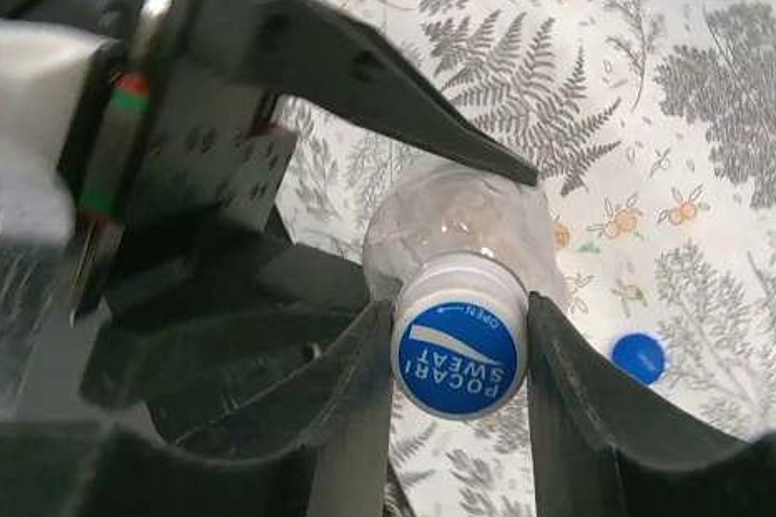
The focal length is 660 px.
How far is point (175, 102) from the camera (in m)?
0.136
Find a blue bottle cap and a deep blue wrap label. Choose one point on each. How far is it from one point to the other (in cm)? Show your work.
Blue bottle cap: at (637, 353), depth ≈ 36.5 cm
Deep blue wrap label: at (456, 349), depth ≈ 12.9 cm
Difference across the image ≈ 10.7 cm
Depth difference = 36.5 - 12.9 = 23.6 cm
Total distance = √(difference across the image² + depth difference²) = √(10.7² + 23.6²) = 25.9 cm
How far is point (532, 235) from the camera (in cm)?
19.0
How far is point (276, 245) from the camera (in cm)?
22.1
